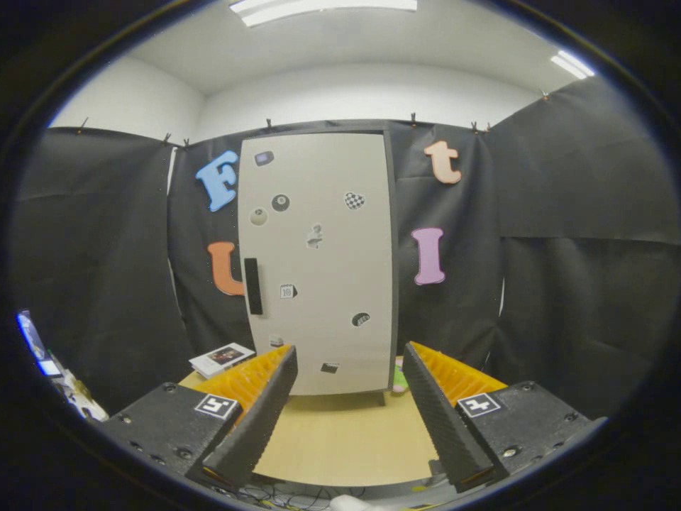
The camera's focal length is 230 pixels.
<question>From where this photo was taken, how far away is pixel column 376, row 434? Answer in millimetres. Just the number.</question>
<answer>473</answer>
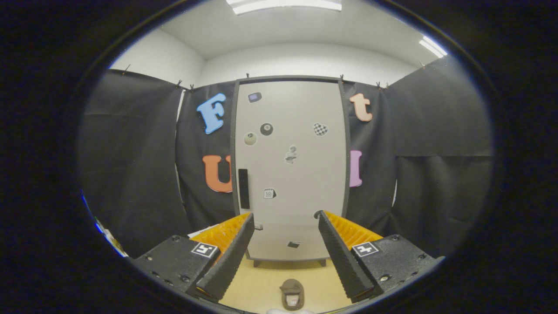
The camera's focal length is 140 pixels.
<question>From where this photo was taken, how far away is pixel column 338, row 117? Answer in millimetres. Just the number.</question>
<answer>427</answer>
